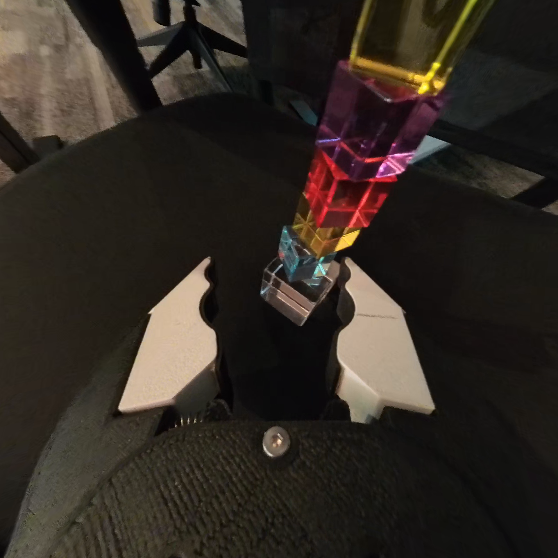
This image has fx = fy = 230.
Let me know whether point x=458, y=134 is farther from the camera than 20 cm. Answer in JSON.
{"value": true}
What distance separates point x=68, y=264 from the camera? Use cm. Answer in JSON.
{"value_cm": 16.8}
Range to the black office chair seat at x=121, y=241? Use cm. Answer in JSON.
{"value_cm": 18.2}
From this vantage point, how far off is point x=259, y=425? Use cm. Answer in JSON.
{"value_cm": 5.3}
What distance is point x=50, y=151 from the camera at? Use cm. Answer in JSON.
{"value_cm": 81.6}
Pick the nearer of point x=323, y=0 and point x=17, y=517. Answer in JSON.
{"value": "point x=17, y=517"}
